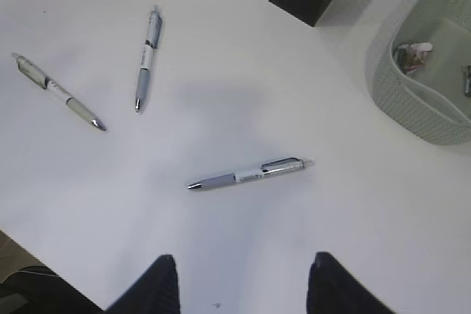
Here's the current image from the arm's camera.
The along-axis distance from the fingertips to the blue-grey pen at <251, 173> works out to 12.7 inches.
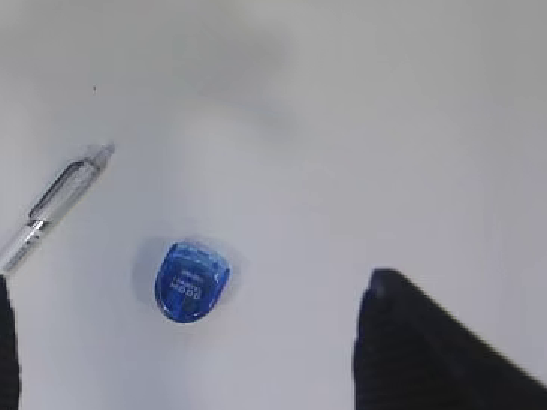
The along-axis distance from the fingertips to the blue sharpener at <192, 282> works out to 9.1 inches.
